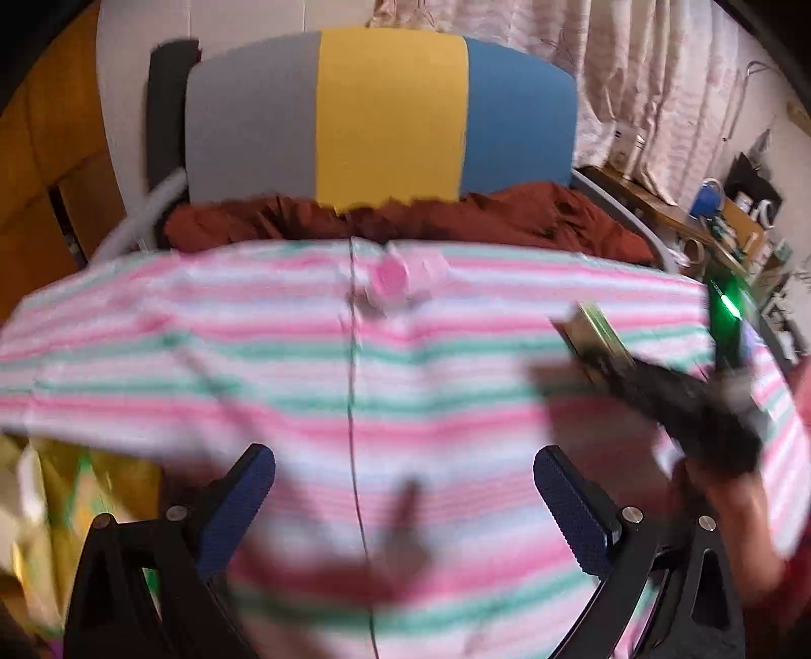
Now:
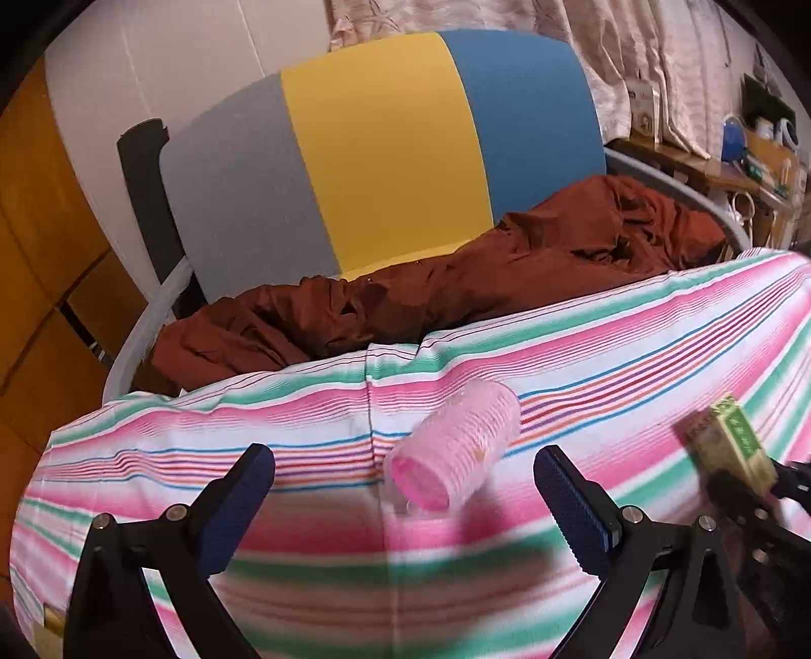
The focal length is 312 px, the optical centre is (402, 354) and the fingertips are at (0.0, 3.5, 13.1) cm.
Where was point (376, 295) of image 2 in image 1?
[365, 210]
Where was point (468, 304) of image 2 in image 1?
[426, 230]
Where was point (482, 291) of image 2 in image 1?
[440, 224]
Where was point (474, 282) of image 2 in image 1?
[435, 218]
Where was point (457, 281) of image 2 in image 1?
[423, 214]
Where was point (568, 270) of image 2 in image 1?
[505, 231]
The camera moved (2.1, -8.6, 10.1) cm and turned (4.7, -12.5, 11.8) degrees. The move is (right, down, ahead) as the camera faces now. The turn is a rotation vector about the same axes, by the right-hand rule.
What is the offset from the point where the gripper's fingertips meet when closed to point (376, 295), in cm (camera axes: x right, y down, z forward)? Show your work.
In image 1: (365, 210)
Lens distortion: too large to triangulate
Depth by eye: about 25.0 cm
Right of the camera = (x - centre x) * depth / focal length = (376 - 402) * 25.0 / 312 = -2.1 cm
Down from the camera = (y - centre y) * depth / focal length = (295 - 354) * 25.0 / 312 = -4.7 cm
Offset = (right, down, depth) - fingertips = (-2.1, -4.7, 25.0) - (0.0, 3.5, 13.1) = (-2.1, -8.2, 11.9) cm
Between the fingers? no
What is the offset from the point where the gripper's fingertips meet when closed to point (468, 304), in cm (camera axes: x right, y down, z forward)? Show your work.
In image 1: (426, 230)
Lens distortion: too large to triangulate
Depth by eye: about 22.7 cm
Right of the camera = (x - centre x) * depth / focal length = (468 - 402) * 22.7 / 312 = 4.8 cm
Down from the camera = (y - centre y) * depth / focal length = (304 - 354) * 22.7 / 312 = -3.6 cm
Offset = (right, down, depth) - fingertips = (4.8, -3.6, 22.7) - (0.0, 3.5, 13.1) = (4.8, -7.1, 9.6) cm
Between the fingers? no
